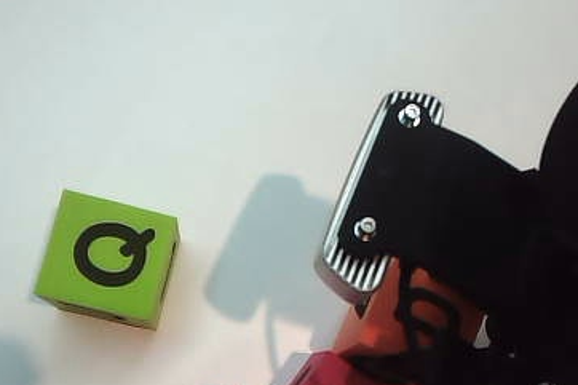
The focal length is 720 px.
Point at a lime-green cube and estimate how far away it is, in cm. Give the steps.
Location: (110, 253)
Edges: (49, 245), (168, 275)
Size in pixels = sqrt((168 - 49)**2 + (275 - 245)**2) = 123 px
Physical size ~ 5.4 cm
Distance from the camera = focal length * physical size / size in pixels = 720 * 5.4 / 123 = 31.6 cm
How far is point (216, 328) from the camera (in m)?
0.38
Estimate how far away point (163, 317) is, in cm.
37.6
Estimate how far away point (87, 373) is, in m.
0.37
